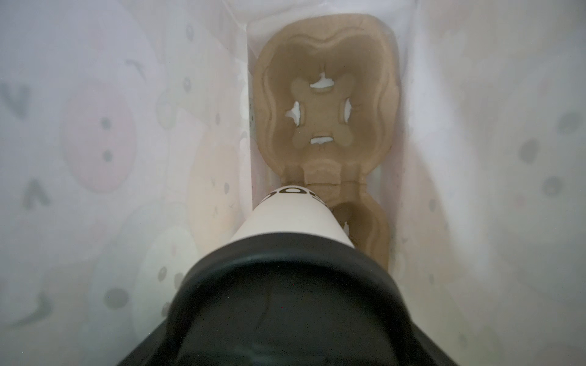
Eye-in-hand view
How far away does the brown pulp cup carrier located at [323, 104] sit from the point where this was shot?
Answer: The brown pulp cup carrier located at [323, 104] lies at roughly 171 mm from the camera.
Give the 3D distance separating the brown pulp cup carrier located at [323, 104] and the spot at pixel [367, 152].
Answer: The straight-line distance between the brown pulp cup carrier located at [323, 104] and the spot at pixel [367, 152] is 52 mm.
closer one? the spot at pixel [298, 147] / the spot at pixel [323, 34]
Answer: Comparing the spot at pixel [298, 147] and the spot at pixel [323, 34], the smaller distance from the camera belongs to the spot at pixel [323, 34].
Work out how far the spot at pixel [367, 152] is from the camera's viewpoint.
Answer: The distance between the lens and the spot at pixel [367, 152] is 158 mm.
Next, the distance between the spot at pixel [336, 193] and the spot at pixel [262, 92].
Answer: The real-world distance between the spot at pixel [336, 193] and the spot at pixel [262, 92] is approximately 96 mm.
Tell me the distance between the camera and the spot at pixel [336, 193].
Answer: The estimated depth of the spot at pixel [336, 193] from the camera is 173 mm.
